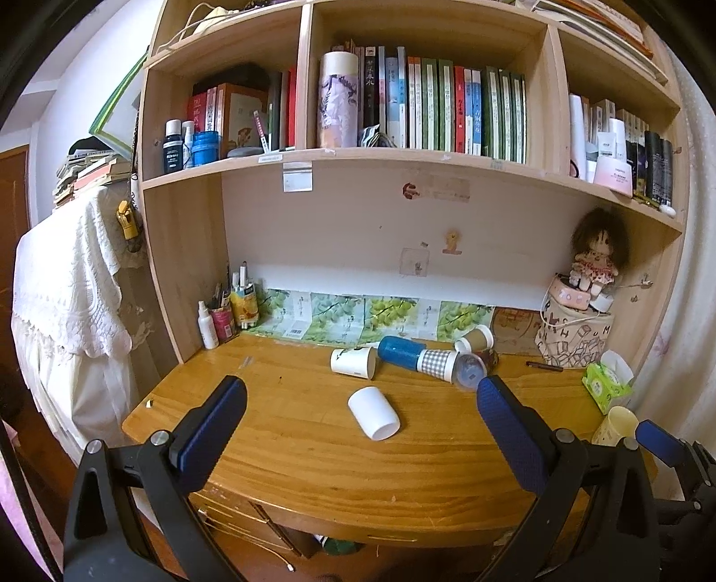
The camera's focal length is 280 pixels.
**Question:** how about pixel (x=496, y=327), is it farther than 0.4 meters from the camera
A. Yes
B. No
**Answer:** A.

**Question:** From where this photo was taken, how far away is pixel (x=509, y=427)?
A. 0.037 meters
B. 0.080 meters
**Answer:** B.

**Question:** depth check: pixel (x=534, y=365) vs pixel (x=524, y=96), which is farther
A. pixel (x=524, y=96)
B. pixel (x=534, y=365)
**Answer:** B.

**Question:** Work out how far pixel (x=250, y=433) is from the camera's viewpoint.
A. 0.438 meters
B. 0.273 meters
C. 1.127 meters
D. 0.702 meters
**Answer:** A.

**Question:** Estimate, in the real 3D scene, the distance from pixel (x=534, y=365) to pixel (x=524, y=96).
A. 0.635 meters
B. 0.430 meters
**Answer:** A.

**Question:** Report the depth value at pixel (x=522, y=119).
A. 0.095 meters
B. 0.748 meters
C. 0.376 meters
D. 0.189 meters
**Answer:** C.

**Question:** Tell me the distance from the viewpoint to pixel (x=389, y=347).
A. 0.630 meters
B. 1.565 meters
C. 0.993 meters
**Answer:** A.

